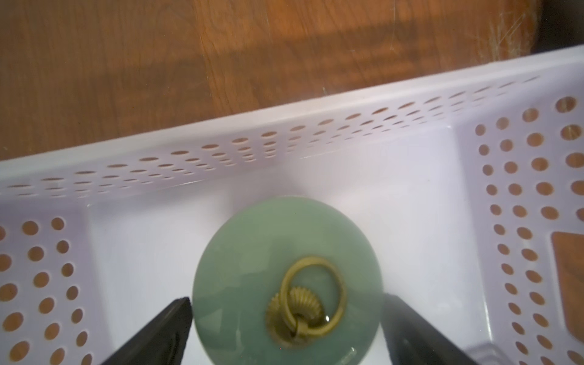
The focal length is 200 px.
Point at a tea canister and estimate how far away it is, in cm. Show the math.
Pixel: (268, 239)
Edges: (194, 280), (381, 280)
Apparent span = 381 − 194 = 187 px
Physical span ≈ 7.8 cm
Depth = focal length × physical span / apparent span = 200 × 7.8 / 187 = 8.3 cm
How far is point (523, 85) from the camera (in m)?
0.114
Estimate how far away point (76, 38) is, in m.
0.165
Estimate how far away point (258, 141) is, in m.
0.112
